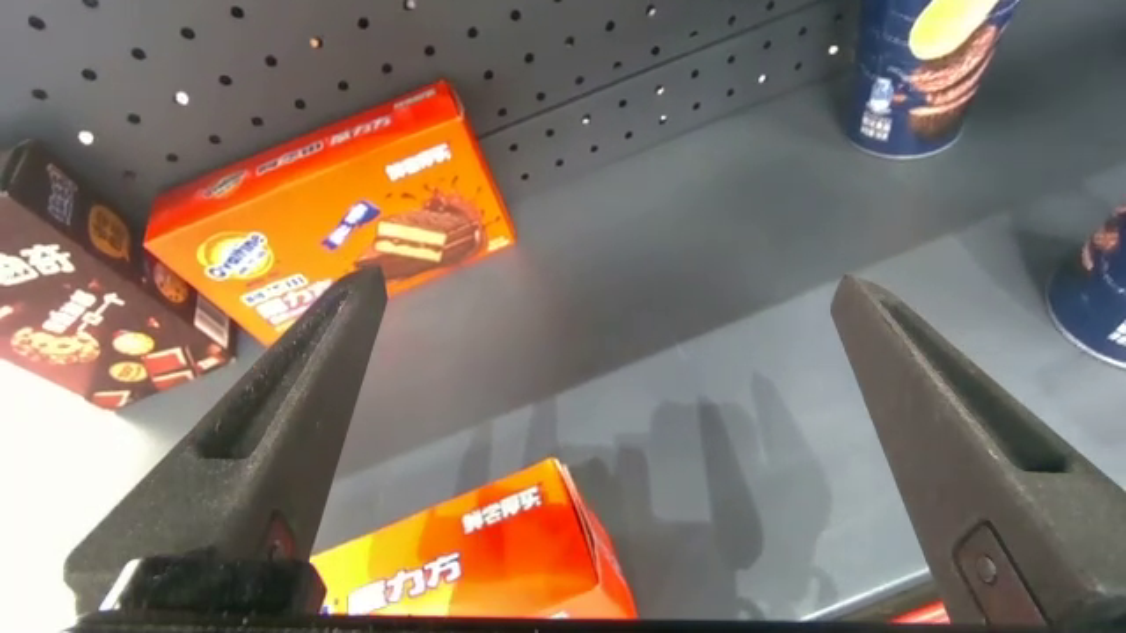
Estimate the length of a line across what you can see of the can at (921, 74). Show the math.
Actual size ≈ 6.4 cm
Opposite edges: (857, 66), (979, 82)
Size in the image = sqrt((979 - 857)^2 + (82 - 66)^2) = 123 px
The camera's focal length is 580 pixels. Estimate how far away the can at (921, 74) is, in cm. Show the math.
Distance = focal length * actual size / size in the image = 580 * 6.4 / 123 = 30.2 cm
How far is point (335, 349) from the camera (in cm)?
9.5
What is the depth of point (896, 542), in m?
0.239
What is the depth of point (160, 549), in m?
0.062
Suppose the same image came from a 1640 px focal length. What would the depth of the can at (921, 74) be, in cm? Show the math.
Distance = focal length * actual size / size in the image = 1640 * 6.4 / 123 = 85.3 cm
